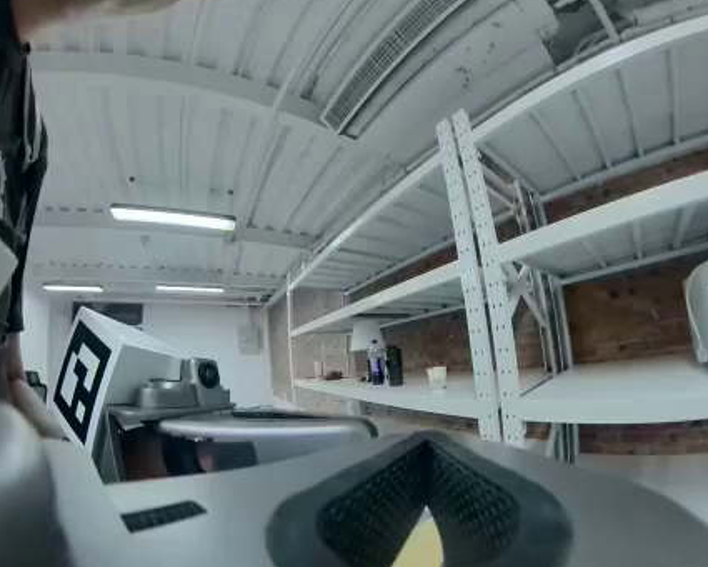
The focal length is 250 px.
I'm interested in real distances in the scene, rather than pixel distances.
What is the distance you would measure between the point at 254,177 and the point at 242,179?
128 mm

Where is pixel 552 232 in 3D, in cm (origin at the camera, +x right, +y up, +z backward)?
(45.5, 13.4, -47.0)

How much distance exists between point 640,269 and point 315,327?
187.9 centimetres

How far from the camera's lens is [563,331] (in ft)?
2.71

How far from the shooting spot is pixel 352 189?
8.663 feet

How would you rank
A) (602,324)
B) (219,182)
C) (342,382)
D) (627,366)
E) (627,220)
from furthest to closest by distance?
(219,182)
(342,382)
(602,324)
(627,366)
(627,220)

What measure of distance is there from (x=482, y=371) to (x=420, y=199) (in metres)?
0.80

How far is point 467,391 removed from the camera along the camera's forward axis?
0.75 meters

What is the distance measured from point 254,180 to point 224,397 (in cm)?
267.9

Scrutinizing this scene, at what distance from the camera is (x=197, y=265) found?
168.46 inches

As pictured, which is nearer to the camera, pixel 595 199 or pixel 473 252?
pixel 473 252

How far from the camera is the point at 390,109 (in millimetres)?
1377

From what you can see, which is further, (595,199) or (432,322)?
(432,322)

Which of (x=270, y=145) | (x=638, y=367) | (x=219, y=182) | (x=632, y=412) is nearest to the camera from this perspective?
(x=632, y=412)

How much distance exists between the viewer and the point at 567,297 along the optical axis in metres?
0.89

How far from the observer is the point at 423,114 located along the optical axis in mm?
1386

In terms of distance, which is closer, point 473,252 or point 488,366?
point 488,366

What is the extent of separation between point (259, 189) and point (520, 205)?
2420 mm

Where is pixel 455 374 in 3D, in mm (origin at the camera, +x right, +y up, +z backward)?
(546, -505, -1247)

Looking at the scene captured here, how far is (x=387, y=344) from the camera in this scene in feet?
6.81

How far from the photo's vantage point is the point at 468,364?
4.442 ft

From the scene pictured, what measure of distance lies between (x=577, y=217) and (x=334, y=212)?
2.86 metres

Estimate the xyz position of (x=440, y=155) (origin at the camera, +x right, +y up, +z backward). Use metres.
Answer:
(0.285, 0.463, -0.817)
